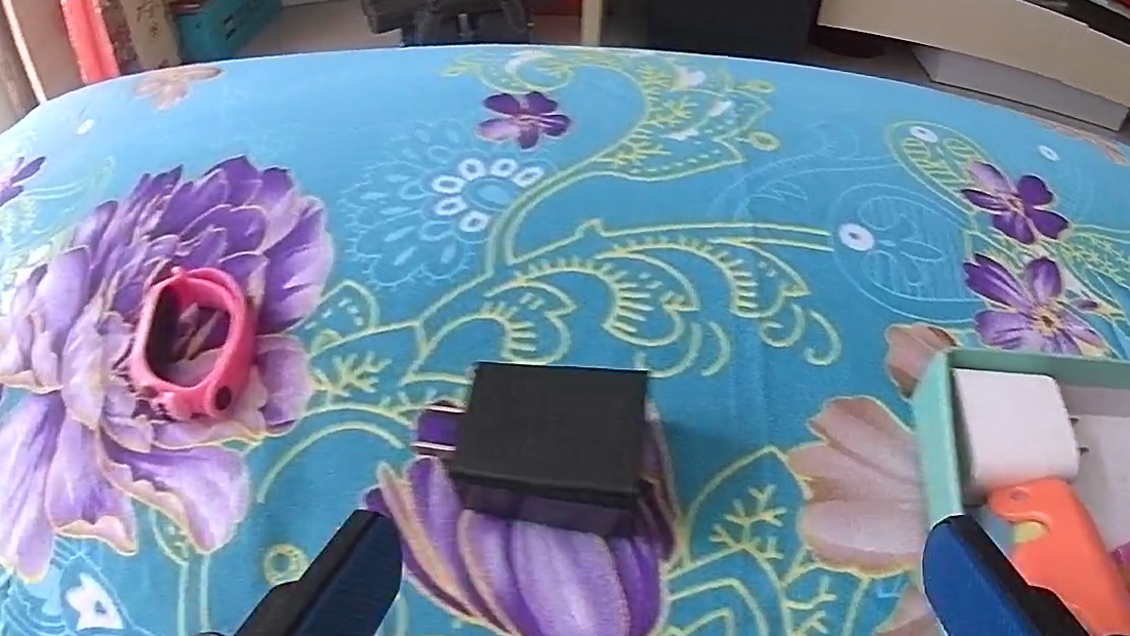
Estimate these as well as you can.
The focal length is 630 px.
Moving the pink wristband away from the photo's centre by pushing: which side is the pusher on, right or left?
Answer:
Right.
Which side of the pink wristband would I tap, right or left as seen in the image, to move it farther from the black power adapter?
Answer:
Right.
